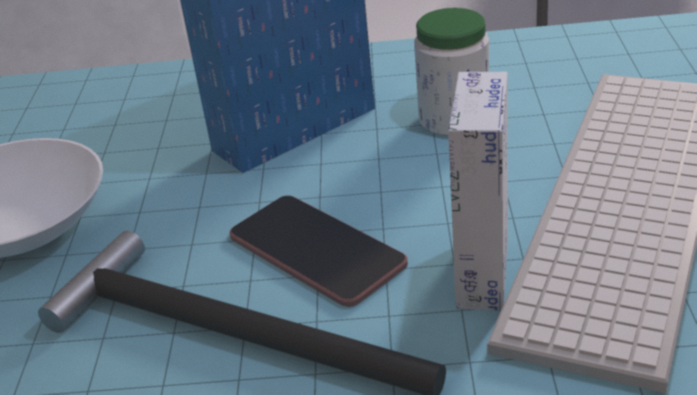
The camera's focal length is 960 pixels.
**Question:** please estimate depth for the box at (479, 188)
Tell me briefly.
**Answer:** I'd estimate 69.6 cm.

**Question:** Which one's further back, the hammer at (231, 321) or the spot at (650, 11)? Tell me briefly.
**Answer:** The spot at (650, 11) is further.

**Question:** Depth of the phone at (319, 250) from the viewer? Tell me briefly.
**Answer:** Approximately 83.5 cm.

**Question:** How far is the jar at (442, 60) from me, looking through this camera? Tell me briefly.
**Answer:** Looks like 92.8 cm.

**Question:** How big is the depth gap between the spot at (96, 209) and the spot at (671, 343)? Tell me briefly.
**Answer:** Looks like 24.0 cm.

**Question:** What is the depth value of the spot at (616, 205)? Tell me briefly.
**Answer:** 83.2 cm or so.

